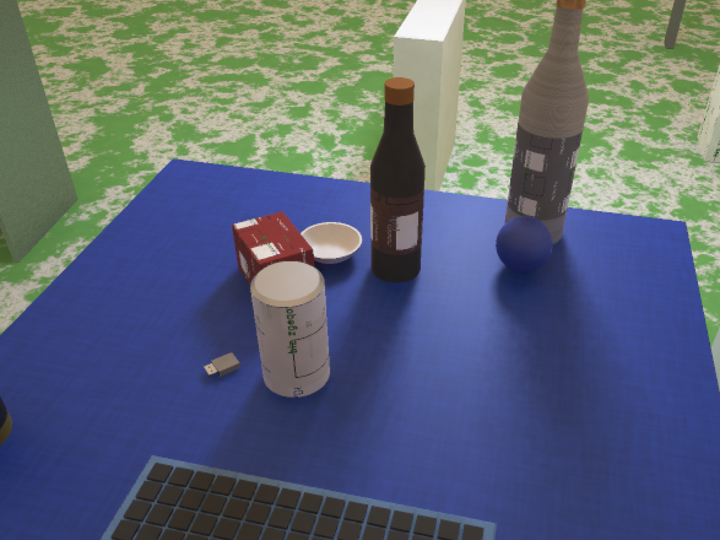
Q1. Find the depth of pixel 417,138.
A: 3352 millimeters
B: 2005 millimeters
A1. B: 2005 millimeters

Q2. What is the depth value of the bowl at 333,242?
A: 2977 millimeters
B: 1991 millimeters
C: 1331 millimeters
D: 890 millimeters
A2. D: 890 millimeters

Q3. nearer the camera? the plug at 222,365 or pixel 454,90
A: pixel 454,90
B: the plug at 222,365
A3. B: the plug at 222,365

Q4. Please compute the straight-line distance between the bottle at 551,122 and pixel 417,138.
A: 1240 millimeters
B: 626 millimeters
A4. A: 1240 millimeters

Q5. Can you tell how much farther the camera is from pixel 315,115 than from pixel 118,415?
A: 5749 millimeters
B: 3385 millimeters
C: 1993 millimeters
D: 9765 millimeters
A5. C: 1993 millimeters

